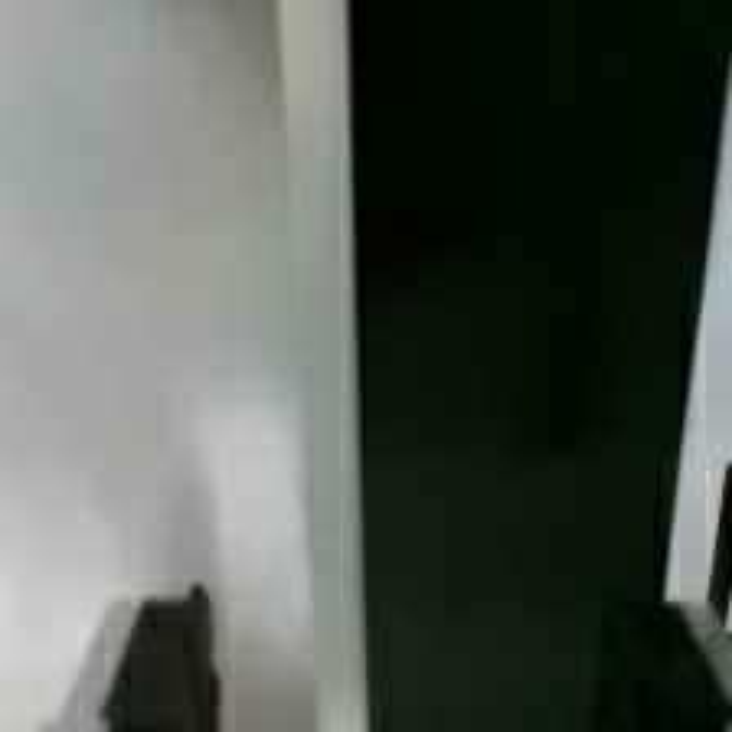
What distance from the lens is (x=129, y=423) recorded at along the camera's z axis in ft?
0.274

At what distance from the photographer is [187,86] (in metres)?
0.075

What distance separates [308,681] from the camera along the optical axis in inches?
3.89

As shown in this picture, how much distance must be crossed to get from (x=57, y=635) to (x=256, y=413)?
0.041m

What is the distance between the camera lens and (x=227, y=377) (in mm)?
85

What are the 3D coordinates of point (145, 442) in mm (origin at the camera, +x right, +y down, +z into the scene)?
(-37, 8, 85)

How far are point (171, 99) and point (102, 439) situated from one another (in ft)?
0.108

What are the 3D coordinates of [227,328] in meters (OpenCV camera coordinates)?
(-0.023, -0.003, 0.083)

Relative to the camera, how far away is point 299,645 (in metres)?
0.097

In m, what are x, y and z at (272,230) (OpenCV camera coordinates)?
(-0.016, -0.012, 0.081)

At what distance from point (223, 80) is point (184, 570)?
4.7 cm

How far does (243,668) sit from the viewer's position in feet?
0.315

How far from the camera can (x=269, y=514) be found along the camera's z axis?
0.091 m

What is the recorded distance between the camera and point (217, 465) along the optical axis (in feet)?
0.287

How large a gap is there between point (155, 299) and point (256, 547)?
0.097ft

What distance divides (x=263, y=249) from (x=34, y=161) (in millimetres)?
33

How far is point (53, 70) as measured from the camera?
2.85 inches
